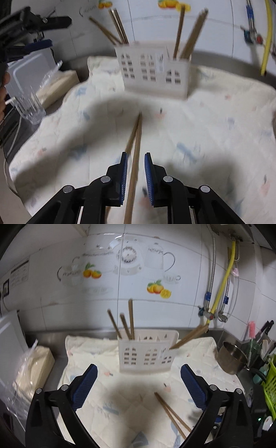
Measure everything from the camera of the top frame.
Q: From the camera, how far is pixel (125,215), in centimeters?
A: Looks like 12 centimeters.
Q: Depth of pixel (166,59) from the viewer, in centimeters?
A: Approximately 26 centimeters.
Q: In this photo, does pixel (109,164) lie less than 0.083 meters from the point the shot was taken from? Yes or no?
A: no
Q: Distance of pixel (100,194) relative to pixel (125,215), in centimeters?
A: ~11 centimeters
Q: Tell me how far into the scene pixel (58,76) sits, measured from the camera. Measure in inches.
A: Depth: 19 inches.
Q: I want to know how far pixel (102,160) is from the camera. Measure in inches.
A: Maybe 8 inches.
